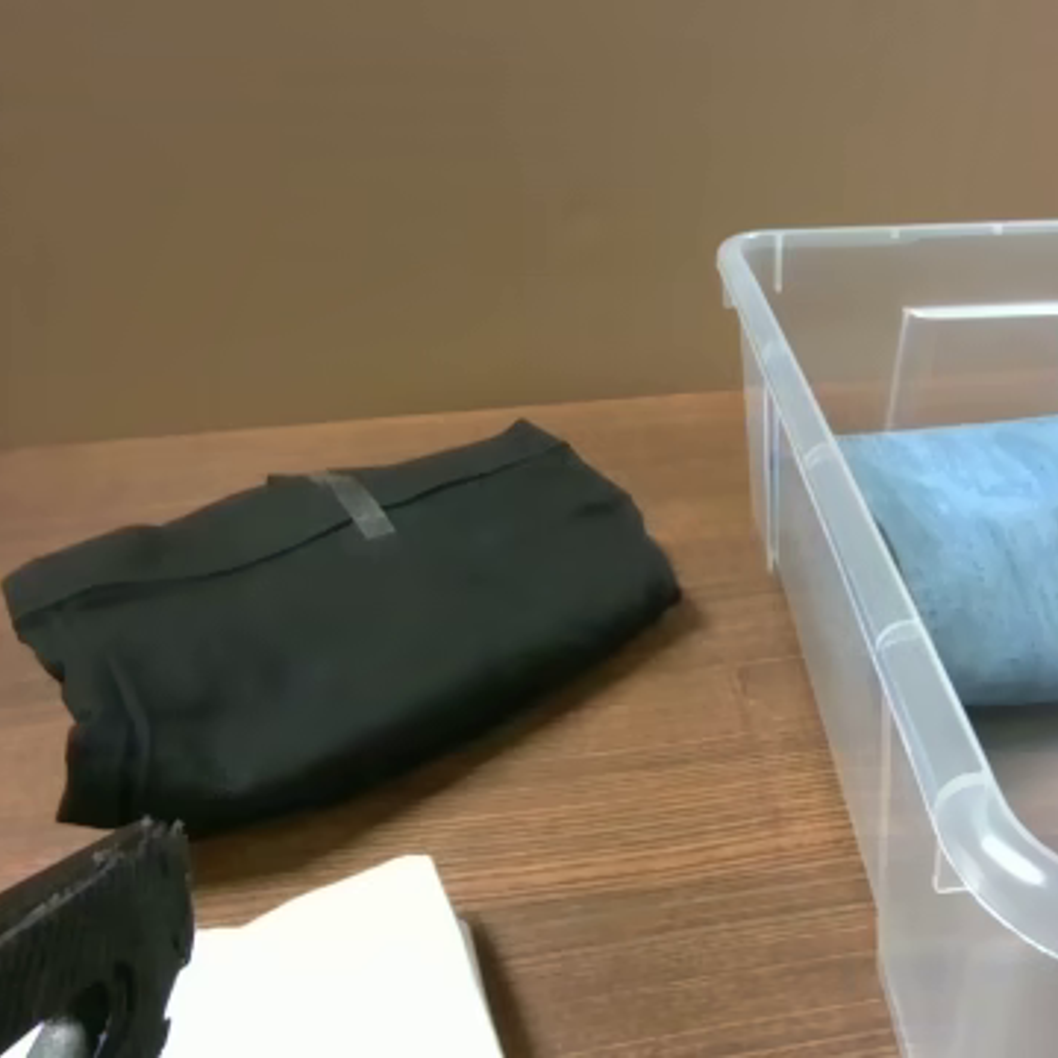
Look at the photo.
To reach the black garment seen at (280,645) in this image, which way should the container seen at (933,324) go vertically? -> Down.
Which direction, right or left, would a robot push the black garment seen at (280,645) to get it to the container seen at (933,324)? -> Right.
